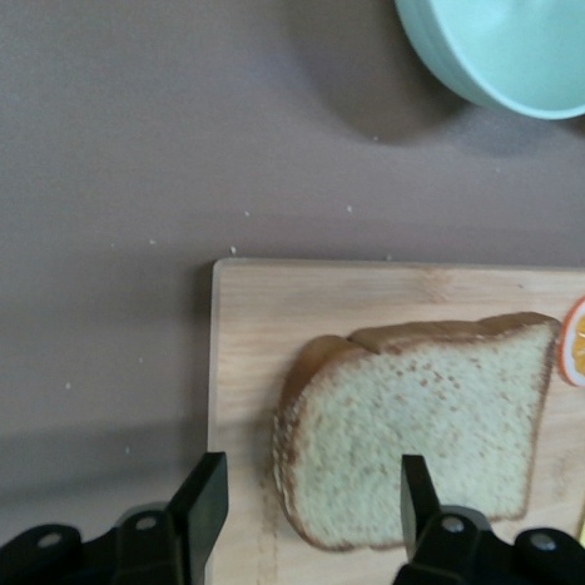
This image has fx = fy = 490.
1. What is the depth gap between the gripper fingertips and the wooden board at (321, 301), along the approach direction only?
5.2 cm forward.
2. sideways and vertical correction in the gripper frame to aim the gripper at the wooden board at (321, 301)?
0.1 cm left / 5.5 cm up.
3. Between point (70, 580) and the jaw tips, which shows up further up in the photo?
The jaw tips.
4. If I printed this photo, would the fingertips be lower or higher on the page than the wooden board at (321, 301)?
Lower.
